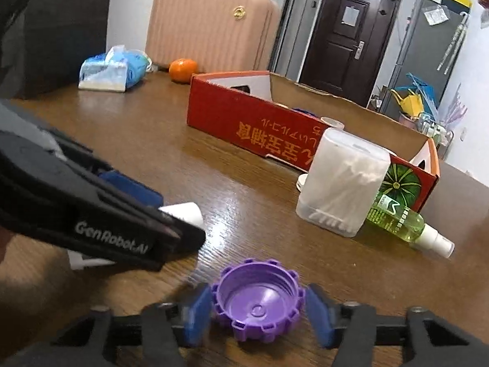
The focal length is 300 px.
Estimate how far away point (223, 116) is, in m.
0.359
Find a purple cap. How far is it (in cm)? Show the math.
Position in the image: (257, 296)
Endpoints: (256, 339), (259, 261)
Apparent size = sqrt((259 - 256)^2 + (339 - 261)^2) = 78 px
Physical size: about 4.0 cm
Distance = focal length * physical size / apparent size = 300 * 4.0 / 78 = 15.4 cm
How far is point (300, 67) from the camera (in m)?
4.321
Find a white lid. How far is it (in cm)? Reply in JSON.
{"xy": [430, 239], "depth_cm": 26.8}
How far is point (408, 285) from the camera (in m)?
0.235
